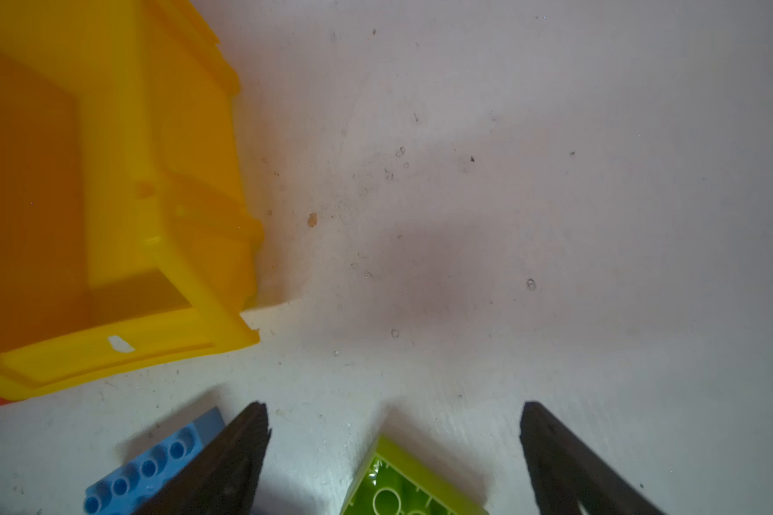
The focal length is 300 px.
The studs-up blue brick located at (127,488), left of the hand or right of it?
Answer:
left
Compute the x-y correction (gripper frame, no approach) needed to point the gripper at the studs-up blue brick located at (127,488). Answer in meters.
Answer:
left 0.130 meters / down 0.078 meters
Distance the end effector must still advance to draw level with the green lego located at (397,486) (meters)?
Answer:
0.014 meters
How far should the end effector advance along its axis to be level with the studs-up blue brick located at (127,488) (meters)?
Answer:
0.021 meters
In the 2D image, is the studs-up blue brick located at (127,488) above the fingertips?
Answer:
no
